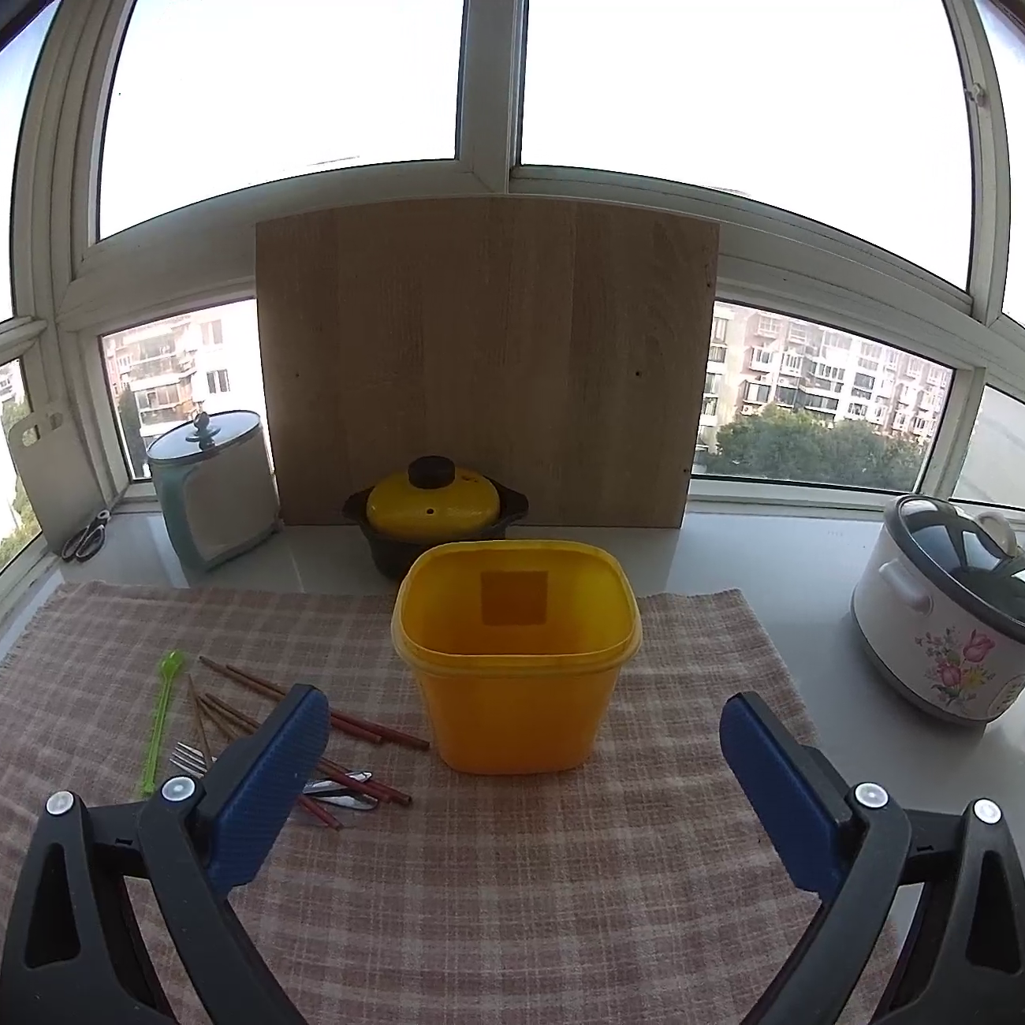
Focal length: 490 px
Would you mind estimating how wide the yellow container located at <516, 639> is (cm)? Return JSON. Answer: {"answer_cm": 12.6}
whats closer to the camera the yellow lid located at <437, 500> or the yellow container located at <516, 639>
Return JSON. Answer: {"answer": "yellow container"}
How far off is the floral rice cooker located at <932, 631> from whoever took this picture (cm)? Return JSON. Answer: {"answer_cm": 32.4}
